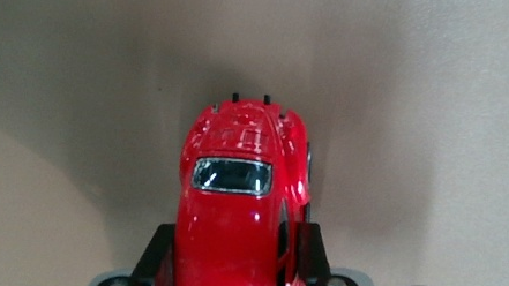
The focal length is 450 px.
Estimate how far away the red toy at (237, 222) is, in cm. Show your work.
Real span ≈ 3.8 cm
Opposite edges: (176, 220), (296, 225)
Span in the image = sqrt((296 - 176)^2 + (225 - 220)^2) = 120 px
Depth = focal length * real span / span in the image = 450 * 3.8 / 120 = 14.2 cm
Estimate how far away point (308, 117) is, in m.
0.167
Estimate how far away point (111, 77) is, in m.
0.177
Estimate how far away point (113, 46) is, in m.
0.175
